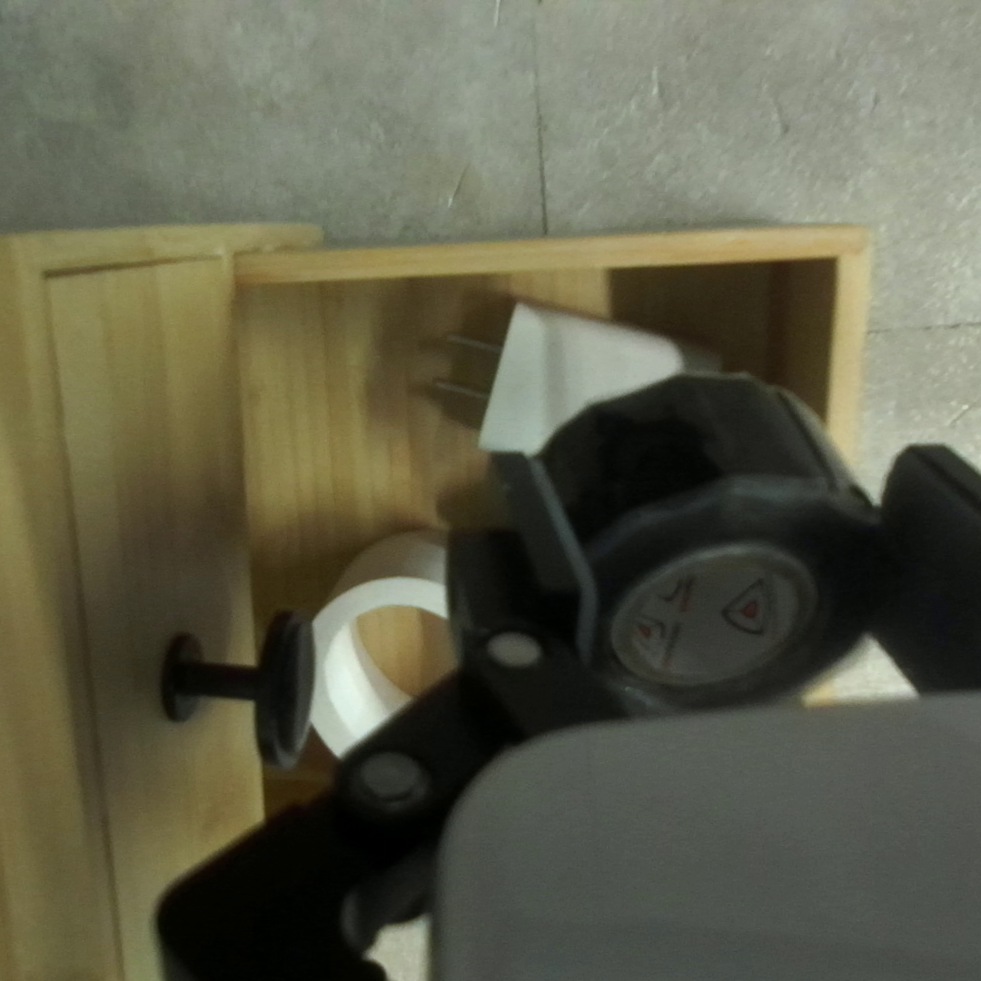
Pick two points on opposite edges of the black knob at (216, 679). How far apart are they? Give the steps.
Real span ≈ 2.9 cm
Edge pixels: (161, 671), (313, 694)
Apparent span = √((313 − 161)² + (694 − 671)²) = 154 px
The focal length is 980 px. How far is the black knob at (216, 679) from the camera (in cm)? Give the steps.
Distance from the camera = focal length × real span ÷ apparent span = 980 × 2.9 ÷ 154 = 18.5 cm
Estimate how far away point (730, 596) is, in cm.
14.3
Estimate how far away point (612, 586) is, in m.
0.138
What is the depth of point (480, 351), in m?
0.267
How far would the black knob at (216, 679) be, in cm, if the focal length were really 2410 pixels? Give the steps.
Distance from the camera = focal length × real span ÷ apparent span = 2410 × 2.9 ÷ 154 = 45.4 cm
